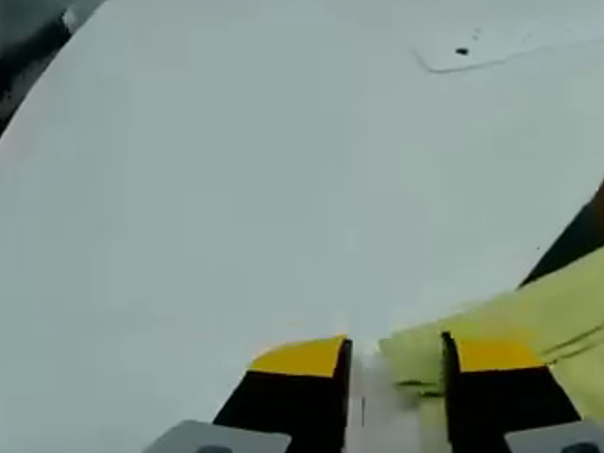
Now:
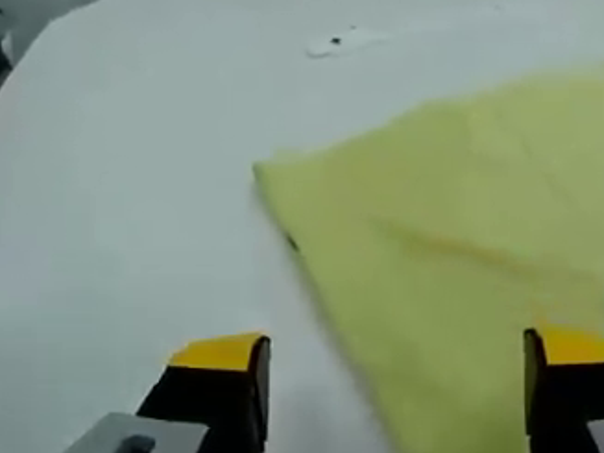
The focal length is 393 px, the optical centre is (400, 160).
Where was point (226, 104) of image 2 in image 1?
[308, 100]
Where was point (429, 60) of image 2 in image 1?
[546, 66]
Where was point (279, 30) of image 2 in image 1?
[370, 15]
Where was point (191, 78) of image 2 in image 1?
[267, 64]
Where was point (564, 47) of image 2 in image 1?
out of view
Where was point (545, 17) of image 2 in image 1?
out of view
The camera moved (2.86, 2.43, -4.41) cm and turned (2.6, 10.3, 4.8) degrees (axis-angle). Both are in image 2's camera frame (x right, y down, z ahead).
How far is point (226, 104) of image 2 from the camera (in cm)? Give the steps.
In image 1: (308, 100)
Lens distortion: too large to triangulate
Depth: about 31.0 cm
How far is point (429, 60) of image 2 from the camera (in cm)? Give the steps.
In image 1: (546, 66)
Lens distortion: too large to triangulate
Depth: about 35.3 cm
